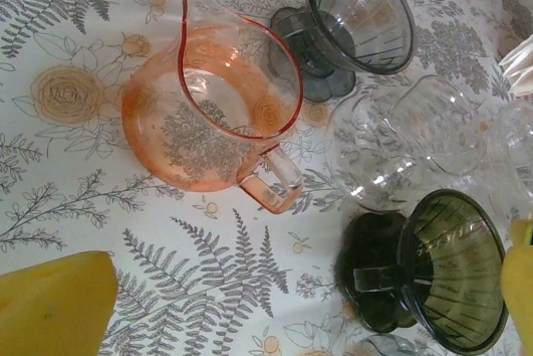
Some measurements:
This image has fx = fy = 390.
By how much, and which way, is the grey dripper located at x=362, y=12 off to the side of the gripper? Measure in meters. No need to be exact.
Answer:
I'd say 0.05 meters to the right.
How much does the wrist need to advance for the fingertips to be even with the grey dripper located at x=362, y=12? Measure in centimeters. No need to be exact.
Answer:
Looks like 28 centimeters.
